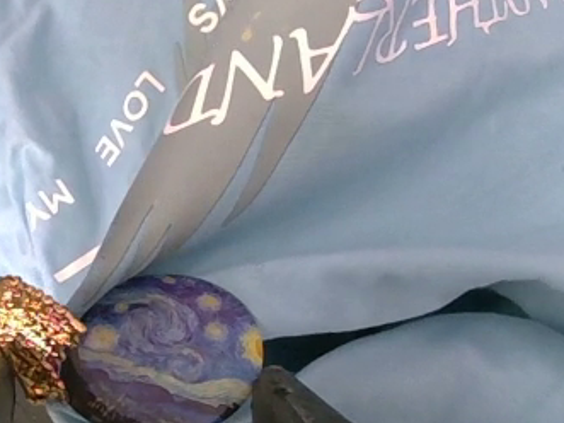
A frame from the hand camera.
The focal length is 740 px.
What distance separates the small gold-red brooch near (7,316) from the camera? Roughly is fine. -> 133mm
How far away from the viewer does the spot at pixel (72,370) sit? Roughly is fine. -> 138mm
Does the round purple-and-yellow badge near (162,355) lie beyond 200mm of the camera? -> no
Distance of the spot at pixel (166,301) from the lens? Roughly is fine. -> 158mm
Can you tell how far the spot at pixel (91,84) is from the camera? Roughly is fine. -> 332mm
